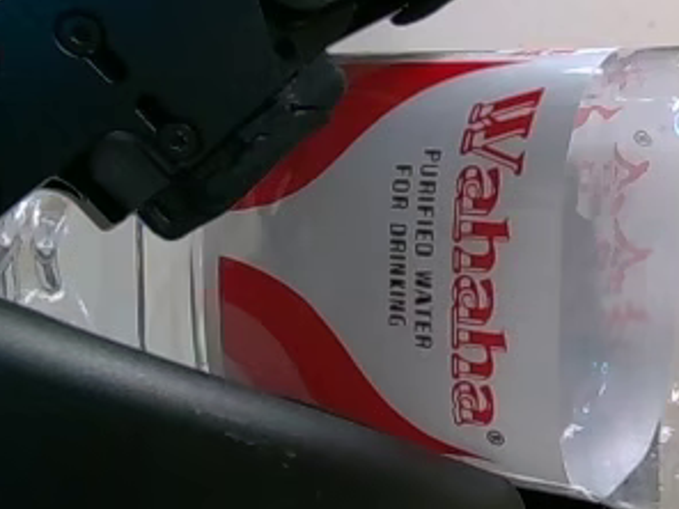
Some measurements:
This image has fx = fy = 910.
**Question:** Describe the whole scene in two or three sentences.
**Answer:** A clear plastic bottle of Wahaha purified drinking water lies sideways across the view, with its red and white label facing the camera. Black gripper parts appear at the upper left and along the bottom, on either side of the bottle. The background behind it is pale and plain.

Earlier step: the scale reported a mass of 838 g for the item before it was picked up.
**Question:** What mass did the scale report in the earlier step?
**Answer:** The scale reported a mass of 838 g.

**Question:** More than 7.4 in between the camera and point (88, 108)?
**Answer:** No

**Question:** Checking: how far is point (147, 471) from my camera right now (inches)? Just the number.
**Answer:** 2.4

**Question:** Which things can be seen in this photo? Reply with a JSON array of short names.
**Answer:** ["clear plastic bottle", "bottle label", "black gripper parts", "screws", "pale background surface"]

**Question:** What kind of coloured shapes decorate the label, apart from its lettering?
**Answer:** Curved, sweeping red shapes decorate the label against a pale background.

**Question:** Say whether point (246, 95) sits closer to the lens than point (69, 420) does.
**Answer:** No

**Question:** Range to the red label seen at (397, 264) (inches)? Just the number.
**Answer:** 3.8

